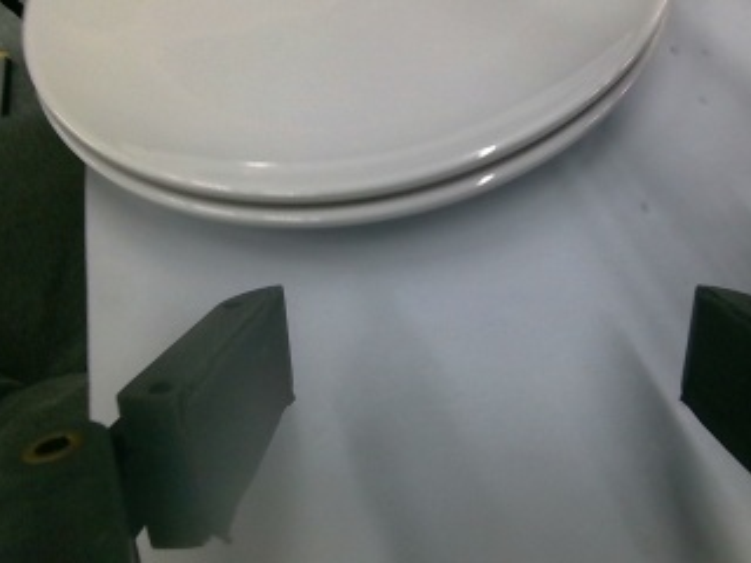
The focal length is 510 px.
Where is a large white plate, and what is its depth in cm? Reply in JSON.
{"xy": [256, 99], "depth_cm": 15.6}
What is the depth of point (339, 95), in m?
0.153
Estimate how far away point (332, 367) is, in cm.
12.4
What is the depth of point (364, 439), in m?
0.116
